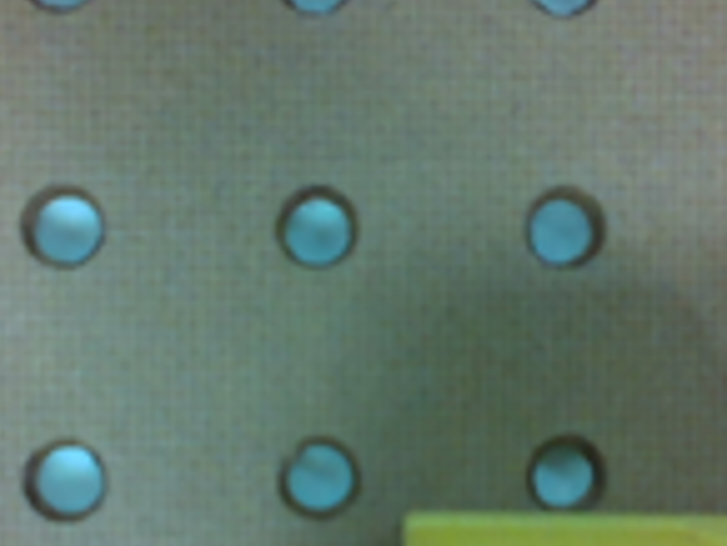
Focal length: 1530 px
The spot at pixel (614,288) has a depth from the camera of 0.153m.
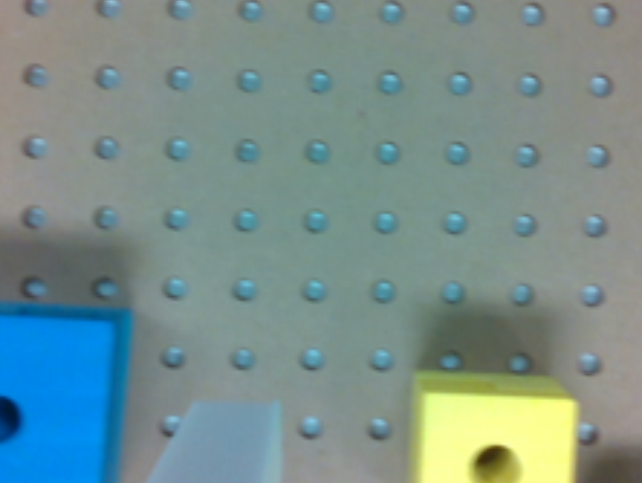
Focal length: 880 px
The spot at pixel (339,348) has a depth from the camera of 0.316m.
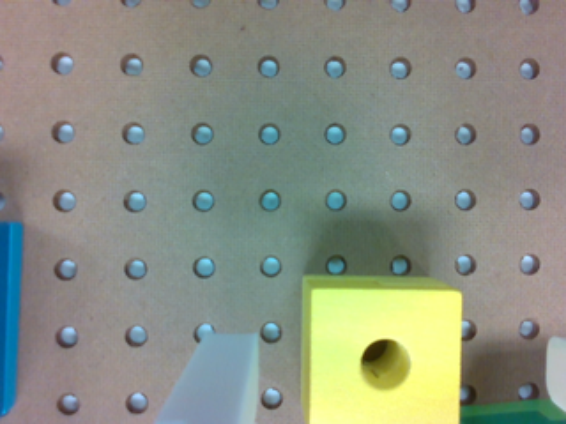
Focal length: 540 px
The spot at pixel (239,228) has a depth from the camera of 0.200m.
